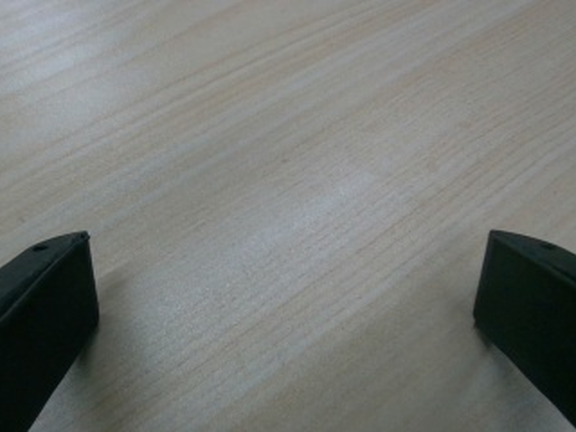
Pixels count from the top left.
viewer distance to the point at x=566, y=204 = 144 mm
the point at x=238, y=90-the point at x=188, y=225 closer to camera = the point at x=188, y=225
the point at x=110, y=402 camera depth = 103 mm
the point at x=501, y=249 depth estimate = 88 mm
camera-to-point at x=179, y=231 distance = 125 mm
the point at x=117, y=317 camera range = 112 mm
distance between the point at x=501, y=249 and the point at x=238, y=90 = 104 mm
